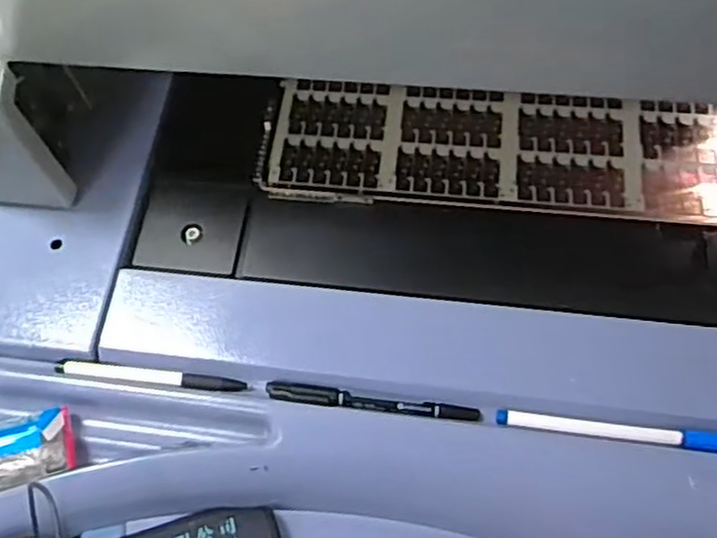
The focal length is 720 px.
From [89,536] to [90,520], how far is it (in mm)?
12

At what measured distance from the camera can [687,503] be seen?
0.461 meters

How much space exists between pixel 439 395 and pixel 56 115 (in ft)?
1.188

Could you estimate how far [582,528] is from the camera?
0.467 m

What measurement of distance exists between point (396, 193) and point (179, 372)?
0.666 feet

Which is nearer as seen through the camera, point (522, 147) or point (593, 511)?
point (593, 511)

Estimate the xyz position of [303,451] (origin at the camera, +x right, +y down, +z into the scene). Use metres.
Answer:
(-0.037, 0.120, 0.476)

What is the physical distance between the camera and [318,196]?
21.21 inches

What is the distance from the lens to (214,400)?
487 mm

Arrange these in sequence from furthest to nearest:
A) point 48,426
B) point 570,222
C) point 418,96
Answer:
point 418,96 → point 570,222 → point 48,426

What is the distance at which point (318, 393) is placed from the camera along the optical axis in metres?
0.479

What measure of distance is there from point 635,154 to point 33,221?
457 millimetres

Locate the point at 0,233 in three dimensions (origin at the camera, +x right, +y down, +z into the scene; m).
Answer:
(-0.274, -0.028, 0.541)

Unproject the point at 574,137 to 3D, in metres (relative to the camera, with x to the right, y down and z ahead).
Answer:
(0.163, -0.100, 0.554)

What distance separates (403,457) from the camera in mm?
476

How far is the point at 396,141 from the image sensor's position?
0.561 m

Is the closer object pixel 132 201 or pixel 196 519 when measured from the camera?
pixel 196 519

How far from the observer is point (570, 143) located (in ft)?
1.809

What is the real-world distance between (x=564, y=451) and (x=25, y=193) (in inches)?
16.85

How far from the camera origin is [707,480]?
0.454 m

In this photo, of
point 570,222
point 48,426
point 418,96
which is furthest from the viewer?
point 418,96

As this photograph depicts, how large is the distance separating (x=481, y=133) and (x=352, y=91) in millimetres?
108

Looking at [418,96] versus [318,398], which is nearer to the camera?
[318,398]
